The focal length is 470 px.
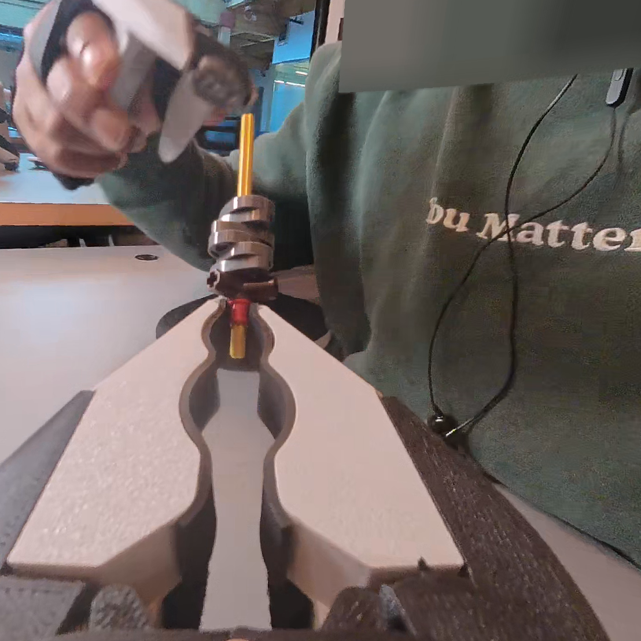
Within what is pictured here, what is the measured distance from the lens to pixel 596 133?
26.4 cm

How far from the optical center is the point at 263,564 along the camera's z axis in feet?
0.673

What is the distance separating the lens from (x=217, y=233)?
14.7 centimetres

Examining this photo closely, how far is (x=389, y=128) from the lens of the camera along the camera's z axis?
0.360 meters

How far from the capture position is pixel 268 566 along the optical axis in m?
0.200

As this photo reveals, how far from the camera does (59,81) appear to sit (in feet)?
0.616

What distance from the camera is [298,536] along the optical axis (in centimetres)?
6.7

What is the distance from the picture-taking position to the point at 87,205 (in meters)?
0.659

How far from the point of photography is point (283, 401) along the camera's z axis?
0.319ft
